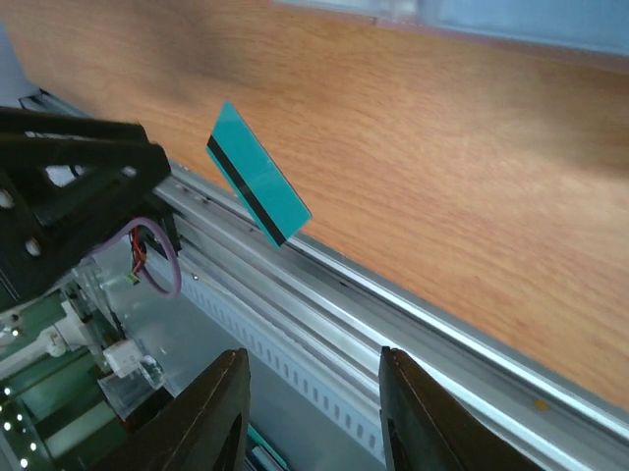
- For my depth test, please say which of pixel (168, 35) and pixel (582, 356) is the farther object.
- pixel (168, 35)
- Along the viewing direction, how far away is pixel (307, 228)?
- Close to 22.5 cm.
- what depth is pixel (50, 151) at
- About 14.5 cm.
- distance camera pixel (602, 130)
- Around 10.8 cm.
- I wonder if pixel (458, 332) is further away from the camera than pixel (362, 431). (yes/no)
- no
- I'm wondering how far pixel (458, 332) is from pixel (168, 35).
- It's about 23.9 cm.
